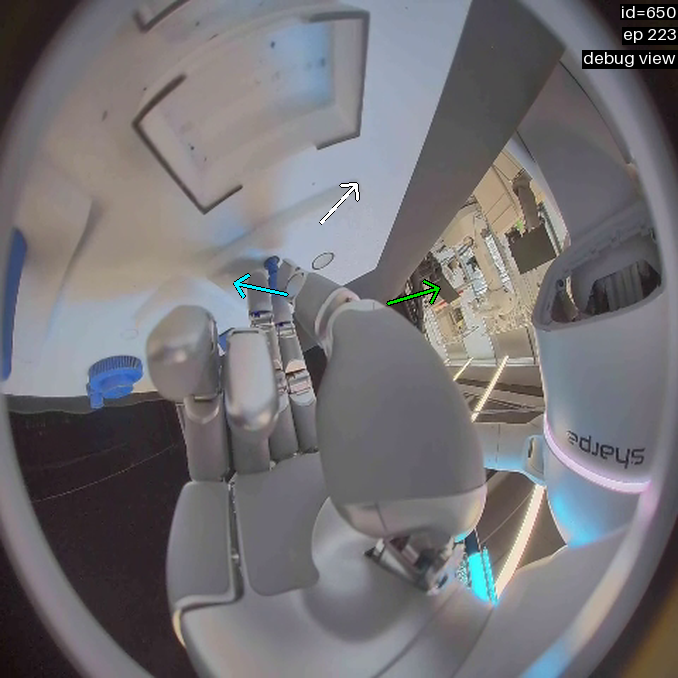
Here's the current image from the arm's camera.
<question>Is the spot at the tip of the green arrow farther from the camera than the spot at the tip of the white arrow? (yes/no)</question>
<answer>Yes.</answer>
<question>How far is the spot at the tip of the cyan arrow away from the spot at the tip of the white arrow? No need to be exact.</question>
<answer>Close to 10 centimeters.</answer>
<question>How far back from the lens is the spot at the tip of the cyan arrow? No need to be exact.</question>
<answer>That's 13 centimeters.</answer>
